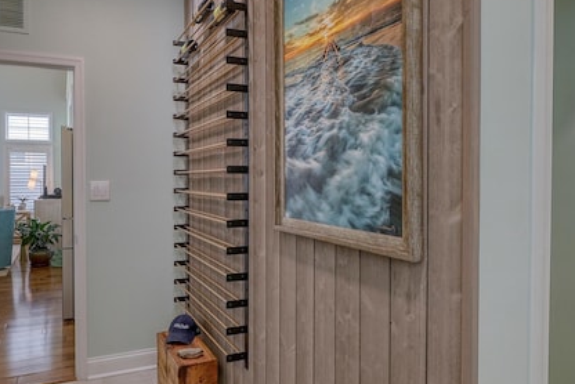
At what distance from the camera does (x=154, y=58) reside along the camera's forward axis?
3010mm

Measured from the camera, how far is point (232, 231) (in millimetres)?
2246

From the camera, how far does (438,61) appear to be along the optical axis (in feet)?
3.60

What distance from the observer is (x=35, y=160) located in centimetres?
803

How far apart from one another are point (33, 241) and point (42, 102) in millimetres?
3408

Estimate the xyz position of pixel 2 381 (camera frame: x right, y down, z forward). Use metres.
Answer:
(-1.94, 1.30, 2.70)

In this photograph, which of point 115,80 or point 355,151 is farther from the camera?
point 115,80

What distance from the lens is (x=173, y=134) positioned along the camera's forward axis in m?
3.07

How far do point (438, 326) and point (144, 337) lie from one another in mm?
2504

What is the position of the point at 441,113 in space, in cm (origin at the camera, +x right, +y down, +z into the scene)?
(37, -19, 110)

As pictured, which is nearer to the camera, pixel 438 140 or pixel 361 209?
pixel 438 140

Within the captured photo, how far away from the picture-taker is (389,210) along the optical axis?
1219mm

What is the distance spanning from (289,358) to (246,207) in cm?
72

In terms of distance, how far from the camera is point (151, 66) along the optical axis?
9.85ft

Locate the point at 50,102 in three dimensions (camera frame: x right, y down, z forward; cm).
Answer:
(-484, -182, 811)

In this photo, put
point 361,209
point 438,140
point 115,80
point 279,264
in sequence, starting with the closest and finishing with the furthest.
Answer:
point 438,140
point 361,209
point 279,264
point 115,80

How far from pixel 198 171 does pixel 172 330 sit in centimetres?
97

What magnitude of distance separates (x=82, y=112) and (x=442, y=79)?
8.16 ft

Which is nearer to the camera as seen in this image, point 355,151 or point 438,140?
point 438,140

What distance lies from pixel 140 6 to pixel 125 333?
2.38m

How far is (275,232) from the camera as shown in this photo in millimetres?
1856

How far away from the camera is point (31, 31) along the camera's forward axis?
2624mm

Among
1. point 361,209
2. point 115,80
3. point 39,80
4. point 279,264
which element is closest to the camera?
point 361,209
